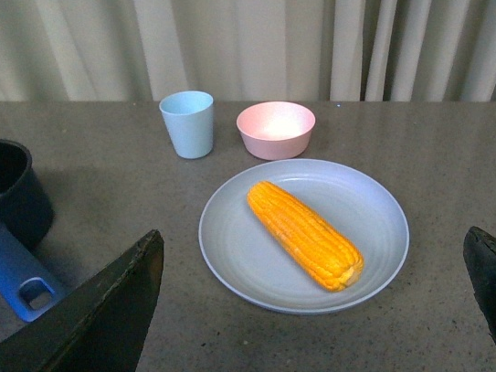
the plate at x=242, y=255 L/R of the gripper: left
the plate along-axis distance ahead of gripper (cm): 20.3
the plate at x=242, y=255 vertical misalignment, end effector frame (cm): down by 21.1
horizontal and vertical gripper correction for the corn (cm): right by 2.8; down by 17.4
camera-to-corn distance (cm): 33.7
